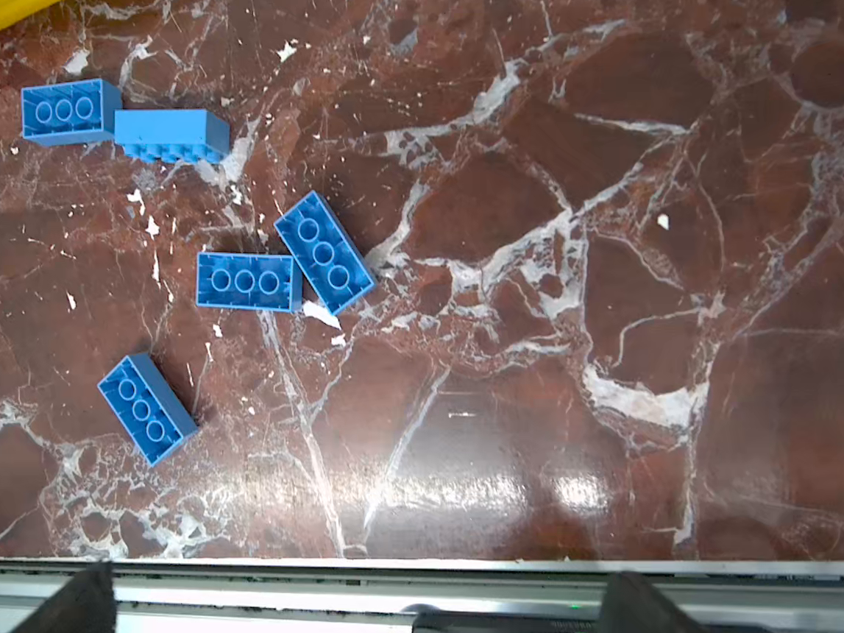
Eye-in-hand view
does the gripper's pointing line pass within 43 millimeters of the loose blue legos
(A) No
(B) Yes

A

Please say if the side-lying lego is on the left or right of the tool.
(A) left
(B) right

A

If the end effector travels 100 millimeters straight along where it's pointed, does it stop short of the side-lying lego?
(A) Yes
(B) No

A

